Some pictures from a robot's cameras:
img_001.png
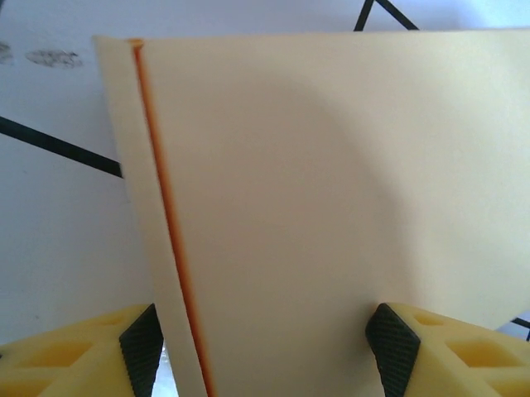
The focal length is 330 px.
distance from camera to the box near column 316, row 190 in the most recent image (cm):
7.8
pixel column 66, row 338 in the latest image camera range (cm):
7.2
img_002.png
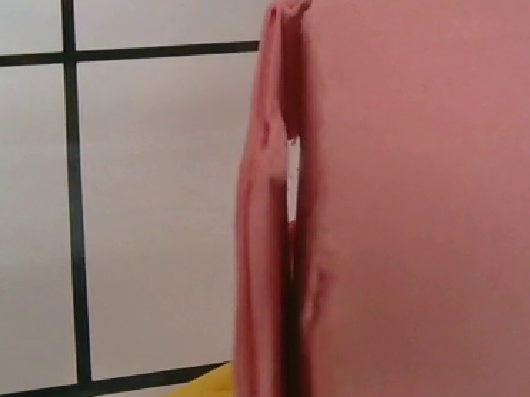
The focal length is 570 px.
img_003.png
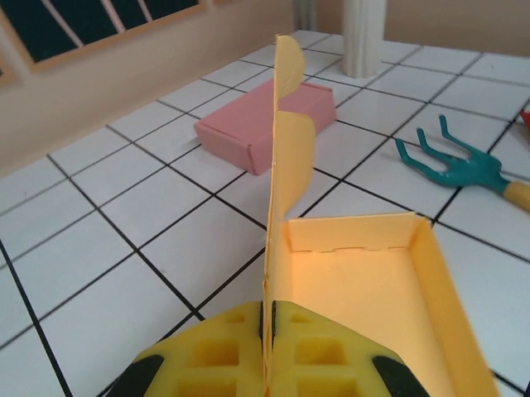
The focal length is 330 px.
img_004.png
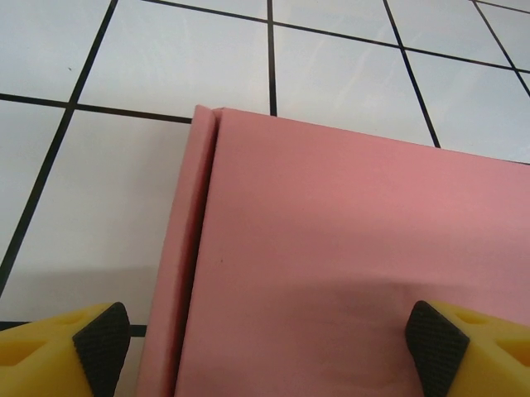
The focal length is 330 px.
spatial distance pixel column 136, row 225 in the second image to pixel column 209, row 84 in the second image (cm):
5.0
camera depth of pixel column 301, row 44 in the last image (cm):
20.8
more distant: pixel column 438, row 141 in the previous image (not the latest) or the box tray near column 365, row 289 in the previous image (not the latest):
pixel column 438, row 141 in the previous image (not the latest)
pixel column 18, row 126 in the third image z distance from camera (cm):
48.9
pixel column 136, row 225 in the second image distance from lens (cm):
16.9
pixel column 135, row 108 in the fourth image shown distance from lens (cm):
15.8
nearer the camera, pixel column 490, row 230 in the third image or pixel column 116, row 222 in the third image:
pixel column 490, row 230 in the third image
